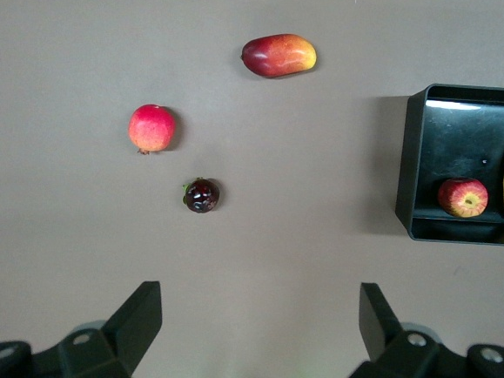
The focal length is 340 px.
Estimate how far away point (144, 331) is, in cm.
13.3
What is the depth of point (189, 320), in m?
0.68
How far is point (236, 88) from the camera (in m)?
0.60
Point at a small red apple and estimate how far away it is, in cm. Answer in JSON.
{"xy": [461, 195], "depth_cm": 55.7}
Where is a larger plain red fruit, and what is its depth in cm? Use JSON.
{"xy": [151, 125], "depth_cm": 54.7}
